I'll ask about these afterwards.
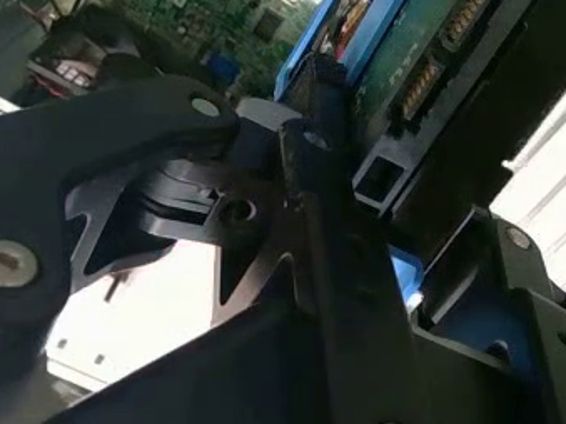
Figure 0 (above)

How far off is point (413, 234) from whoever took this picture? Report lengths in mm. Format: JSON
{"result_mm": 130}
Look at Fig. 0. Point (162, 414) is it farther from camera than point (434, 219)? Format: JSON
{"result": false}
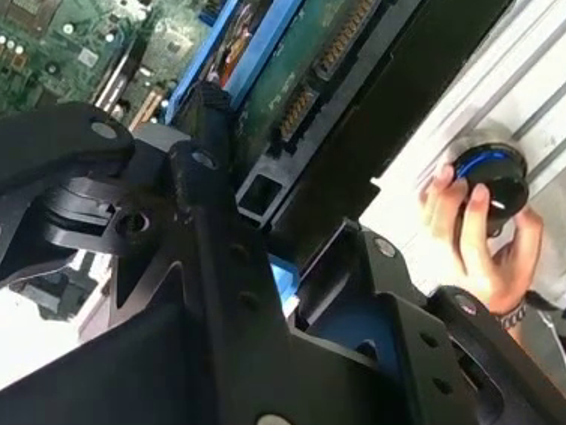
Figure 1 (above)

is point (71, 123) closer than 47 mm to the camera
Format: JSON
{"result": false}
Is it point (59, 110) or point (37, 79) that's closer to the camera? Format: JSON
{"result": "point (59, 110)"}
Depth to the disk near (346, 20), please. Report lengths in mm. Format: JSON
{"result_mm": 116}
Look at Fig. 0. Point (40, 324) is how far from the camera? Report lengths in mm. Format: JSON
{"result_mm": 68}
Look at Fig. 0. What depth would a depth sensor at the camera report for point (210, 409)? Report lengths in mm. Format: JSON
{"result_mm": 69}
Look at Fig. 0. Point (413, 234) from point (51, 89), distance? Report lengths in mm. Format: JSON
{"result_mm": 265}
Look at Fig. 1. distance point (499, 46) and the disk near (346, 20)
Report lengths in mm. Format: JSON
{"result_mm": 407}
